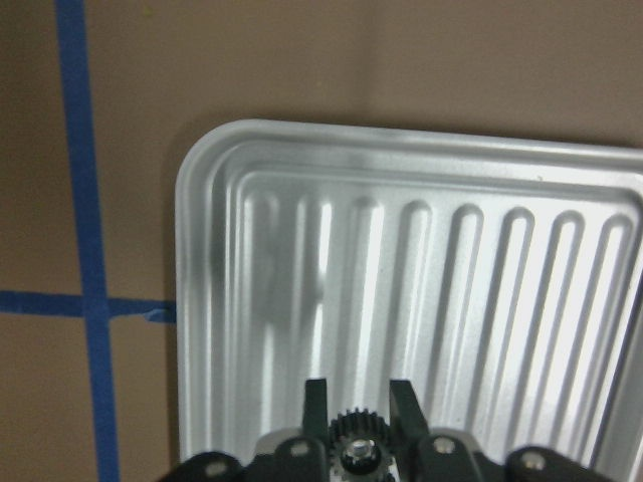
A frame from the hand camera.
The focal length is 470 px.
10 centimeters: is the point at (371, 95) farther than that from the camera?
Yep.
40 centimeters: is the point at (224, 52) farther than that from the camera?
Nope.
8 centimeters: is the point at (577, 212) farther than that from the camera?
Yep.
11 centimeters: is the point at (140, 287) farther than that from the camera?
Yep.
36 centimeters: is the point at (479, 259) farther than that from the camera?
Nope.
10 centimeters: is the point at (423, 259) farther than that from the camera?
Yep.
